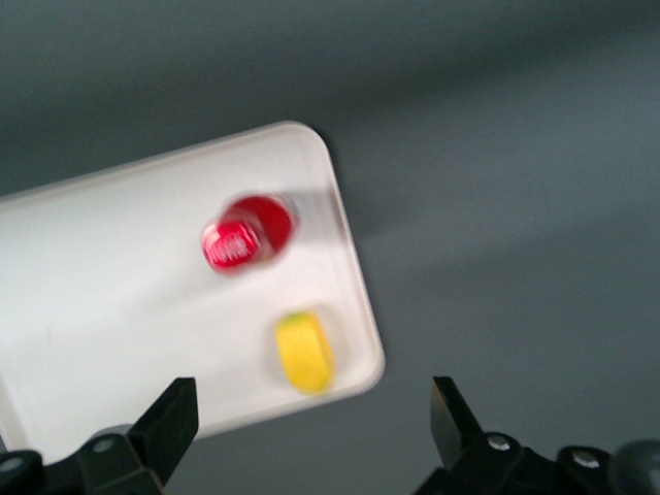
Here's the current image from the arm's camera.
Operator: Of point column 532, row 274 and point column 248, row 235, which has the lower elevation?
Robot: Point column 532, row 274
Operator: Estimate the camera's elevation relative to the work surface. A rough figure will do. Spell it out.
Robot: Fifteen inches
